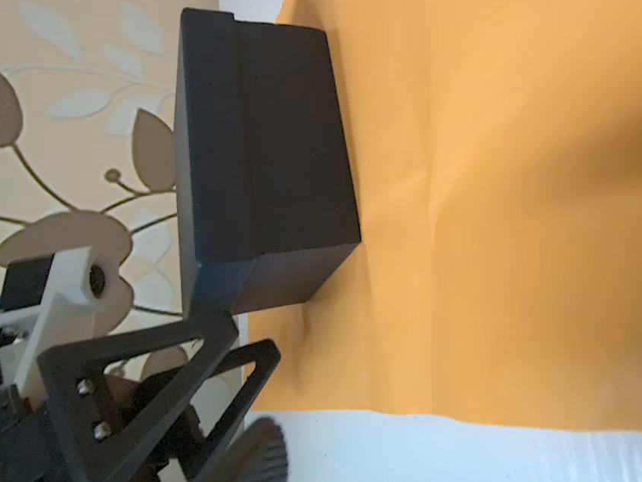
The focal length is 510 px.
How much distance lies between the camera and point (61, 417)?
0.954 ft

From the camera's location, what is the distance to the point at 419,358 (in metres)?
0.203

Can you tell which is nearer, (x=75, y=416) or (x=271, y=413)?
(x=75, y=416)

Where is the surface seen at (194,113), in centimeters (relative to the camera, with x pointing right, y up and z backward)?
(-5.7, 5.9, -26.7)

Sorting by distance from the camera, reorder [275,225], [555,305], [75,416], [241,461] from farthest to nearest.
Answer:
[75,416], [275,225], [555,305], [241,461]

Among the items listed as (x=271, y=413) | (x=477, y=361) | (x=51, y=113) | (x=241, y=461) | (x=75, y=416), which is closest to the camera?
(x=241, y=461)

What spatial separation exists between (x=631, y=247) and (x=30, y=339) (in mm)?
329

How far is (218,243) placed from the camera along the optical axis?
25.3 centimetres

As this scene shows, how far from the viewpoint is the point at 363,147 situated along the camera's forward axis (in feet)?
0.815

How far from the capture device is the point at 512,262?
0.459ft

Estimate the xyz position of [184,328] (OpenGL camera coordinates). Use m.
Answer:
(-0.066, -0.040, -0.311)

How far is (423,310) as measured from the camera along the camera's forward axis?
195 millimetres

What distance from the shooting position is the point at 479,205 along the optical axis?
0.151 metres

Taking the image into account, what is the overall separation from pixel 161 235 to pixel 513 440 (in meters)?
0.679

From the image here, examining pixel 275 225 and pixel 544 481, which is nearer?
pixel 544 481

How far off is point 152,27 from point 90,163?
0.654 feet

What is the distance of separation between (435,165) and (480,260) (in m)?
0.038

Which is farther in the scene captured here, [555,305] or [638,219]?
[555,305]

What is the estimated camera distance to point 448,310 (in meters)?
0.177

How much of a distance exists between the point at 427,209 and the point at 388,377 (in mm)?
84

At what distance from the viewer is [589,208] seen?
11.0 centimetres

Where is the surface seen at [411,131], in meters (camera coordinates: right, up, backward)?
(0.035, 0.039, -0.192)

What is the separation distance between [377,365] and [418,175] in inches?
3.79
